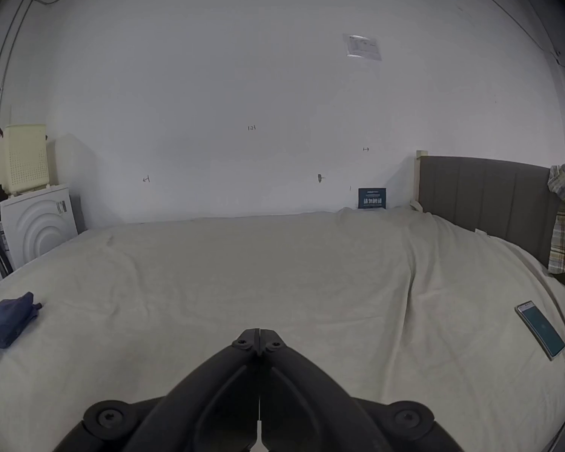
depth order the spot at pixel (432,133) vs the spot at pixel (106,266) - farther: the spot at pixel (432,133)
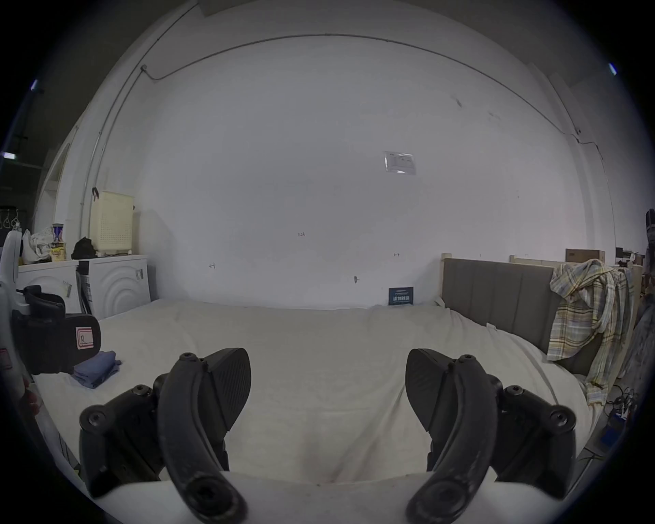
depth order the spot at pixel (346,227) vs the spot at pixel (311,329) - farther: the spot at pixel (346,227)
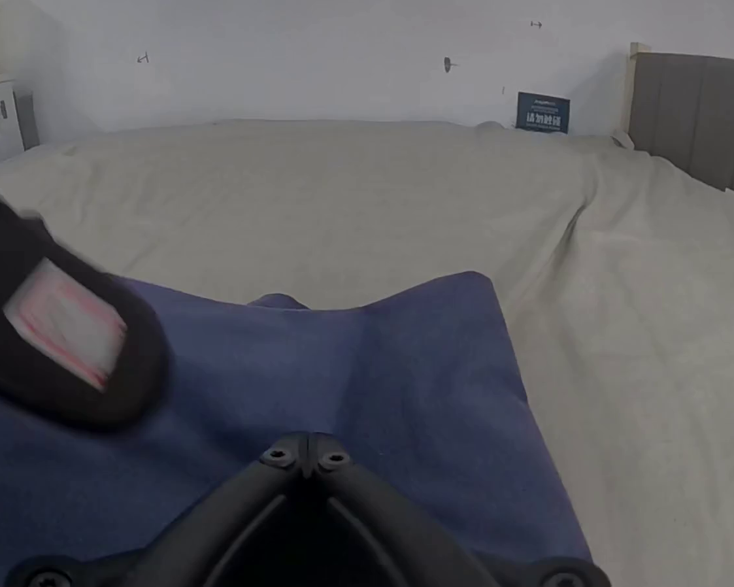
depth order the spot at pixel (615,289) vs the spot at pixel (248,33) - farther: the spot at pixel (248,33)
